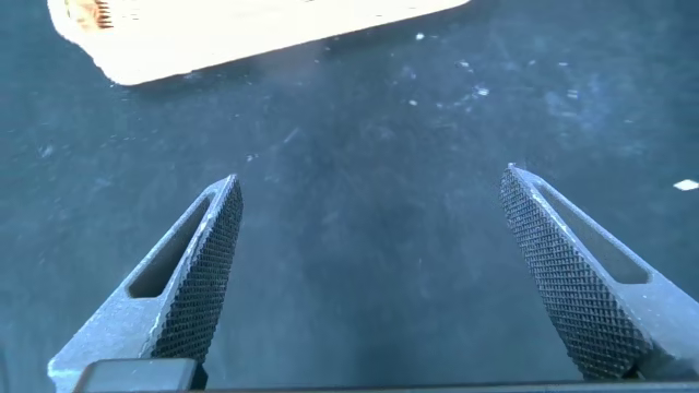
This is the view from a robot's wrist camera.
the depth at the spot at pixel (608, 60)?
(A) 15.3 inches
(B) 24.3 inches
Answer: A
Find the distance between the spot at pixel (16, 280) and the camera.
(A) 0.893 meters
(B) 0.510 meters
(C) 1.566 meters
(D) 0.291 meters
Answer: D
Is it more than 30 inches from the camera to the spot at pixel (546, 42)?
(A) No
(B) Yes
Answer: A
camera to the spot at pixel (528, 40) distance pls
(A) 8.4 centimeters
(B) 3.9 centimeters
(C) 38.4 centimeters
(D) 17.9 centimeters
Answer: C
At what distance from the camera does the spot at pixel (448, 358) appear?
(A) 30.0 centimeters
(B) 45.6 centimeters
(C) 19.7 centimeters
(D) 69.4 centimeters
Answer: A
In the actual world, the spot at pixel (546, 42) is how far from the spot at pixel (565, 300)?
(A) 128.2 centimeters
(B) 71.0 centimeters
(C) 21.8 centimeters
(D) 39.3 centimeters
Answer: D
